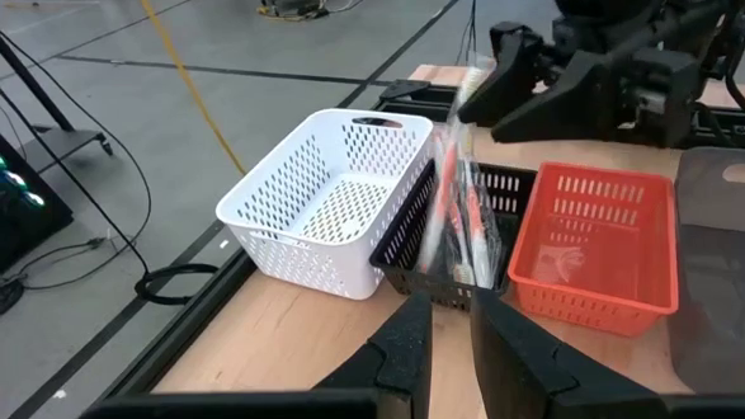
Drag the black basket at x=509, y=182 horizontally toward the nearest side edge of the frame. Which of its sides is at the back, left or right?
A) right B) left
B) left
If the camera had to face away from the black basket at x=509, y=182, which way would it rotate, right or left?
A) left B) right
A) left
